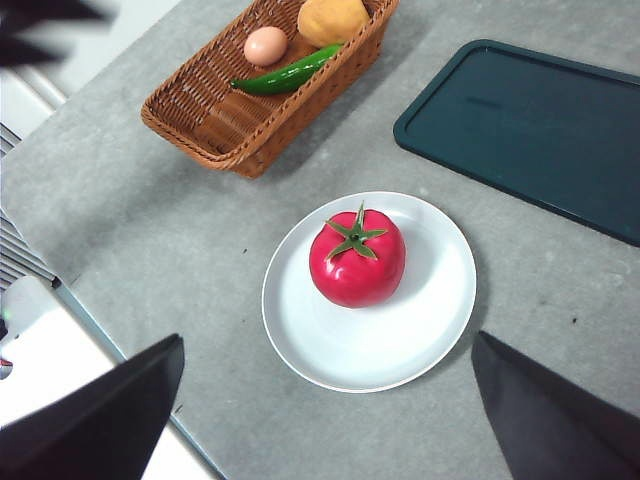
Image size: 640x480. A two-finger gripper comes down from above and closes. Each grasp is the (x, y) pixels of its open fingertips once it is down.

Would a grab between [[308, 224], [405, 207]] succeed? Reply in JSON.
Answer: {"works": false, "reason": "slips"}

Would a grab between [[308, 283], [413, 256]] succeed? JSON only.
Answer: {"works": true}

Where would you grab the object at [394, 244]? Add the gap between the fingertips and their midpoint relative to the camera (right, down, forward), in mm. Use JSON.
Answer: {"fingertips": [[311, 285], [406, 233]], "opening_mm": 90, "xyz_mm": [25, 17, 373]}

